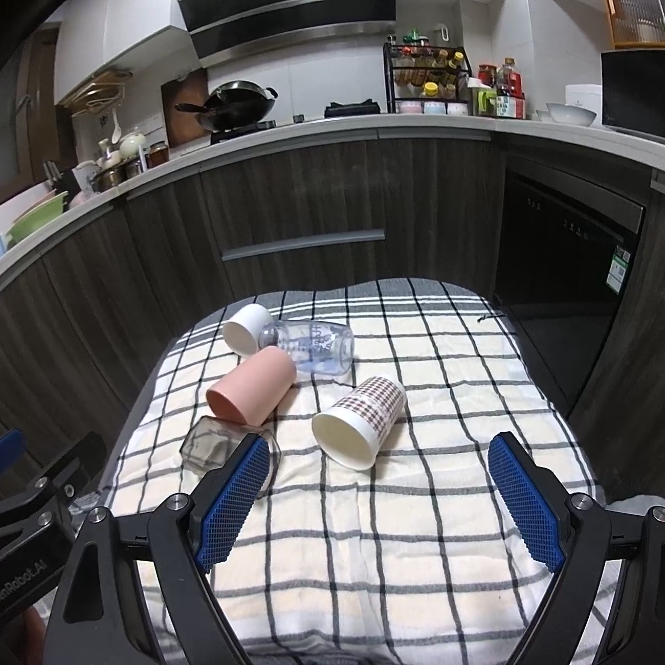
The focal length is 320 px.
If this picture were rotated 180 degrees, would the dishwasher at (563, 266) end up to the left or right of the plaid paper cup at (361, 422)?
left
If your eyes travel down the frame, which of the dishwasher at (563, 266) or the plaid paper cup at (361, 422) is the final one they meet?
the plaid paper cup
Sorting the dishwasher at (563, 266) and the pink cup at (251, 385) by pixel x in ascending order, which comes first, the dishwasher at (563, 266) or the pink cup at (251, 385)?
the pink cup
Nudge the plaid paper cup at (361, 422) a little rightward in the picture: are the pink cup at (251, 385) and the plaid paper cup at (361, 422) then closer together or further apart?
further apart
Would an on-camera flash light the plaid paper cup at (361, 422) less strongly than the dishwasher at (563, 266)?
no
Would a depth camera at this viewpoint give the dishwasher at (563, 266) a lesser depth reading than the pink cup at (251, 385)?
no
